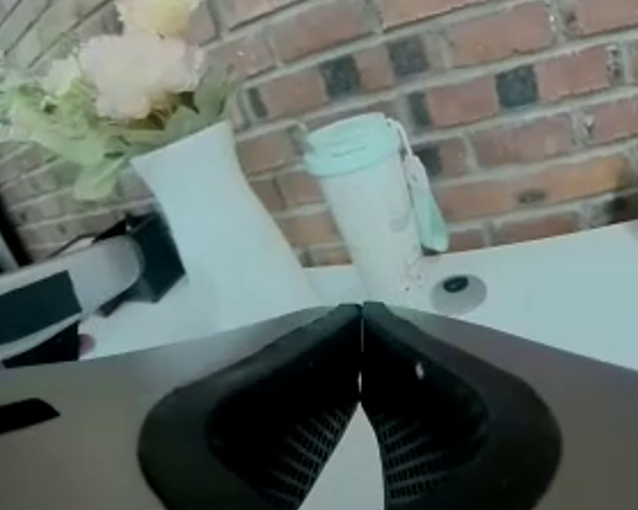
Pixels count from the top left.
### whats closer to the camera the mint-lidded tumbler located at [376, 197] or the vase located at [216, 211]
the vase

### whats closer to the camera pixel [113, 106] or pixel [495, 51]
pixel [113, 106]

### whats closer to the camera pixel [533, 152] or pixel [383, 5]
pixel [383, 5]

